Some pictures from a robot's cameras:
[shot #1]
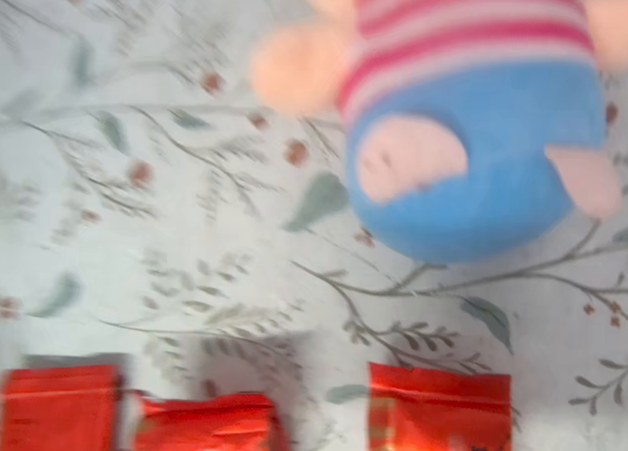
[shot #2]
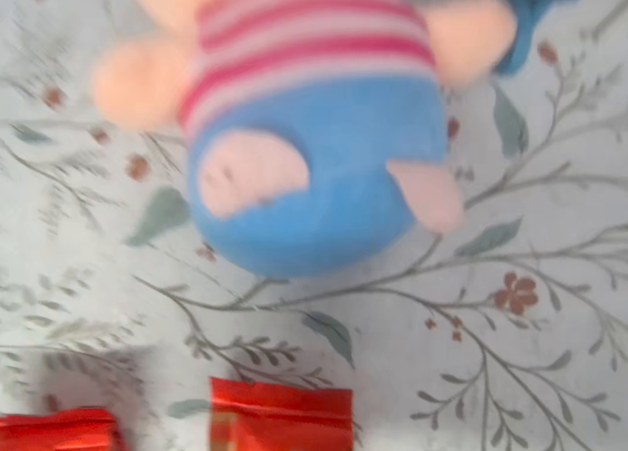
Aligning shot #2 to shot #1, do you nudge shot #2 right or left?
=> Right.
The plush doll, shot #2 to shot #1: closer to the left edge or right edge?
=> Right edge.
